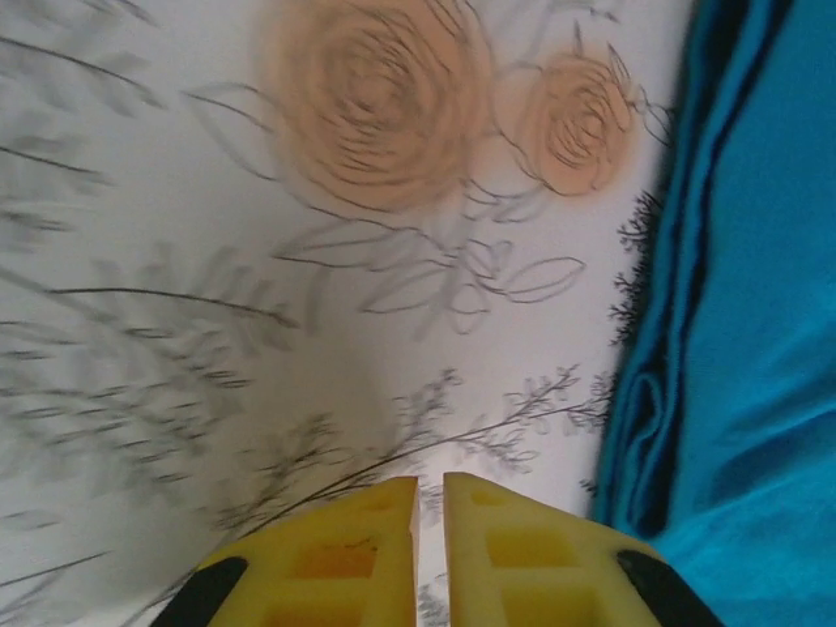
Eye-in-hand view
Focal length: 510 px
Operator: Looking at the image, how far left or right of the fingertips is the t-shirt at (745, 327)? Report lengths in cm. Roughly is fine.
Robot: Right: 8 centimeters.
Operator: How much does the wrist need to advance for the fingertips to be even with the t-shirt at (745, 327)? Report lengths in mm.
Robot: 47 millimeters.
